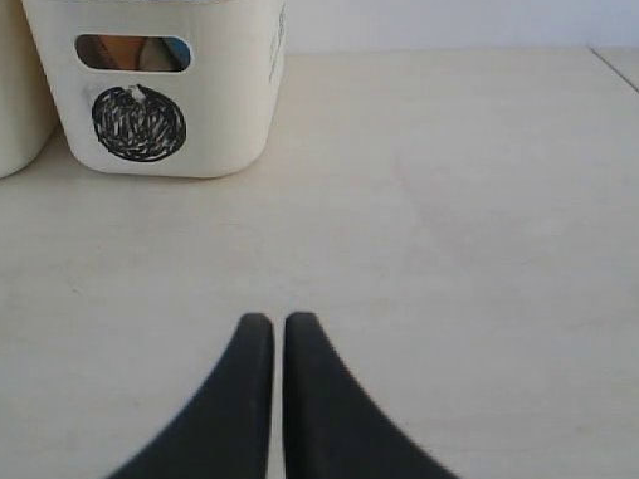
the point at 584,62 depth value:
0.653 metres
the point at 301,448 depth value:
0.080 metres
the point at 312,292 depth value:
0.381 metres
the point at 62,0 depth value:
0.371 metres
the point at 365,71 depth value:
0.631 metres
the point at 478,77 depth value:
0.623 metres
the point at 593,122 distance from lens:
0.552 metres
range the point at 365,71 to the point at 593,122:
0.218 metres
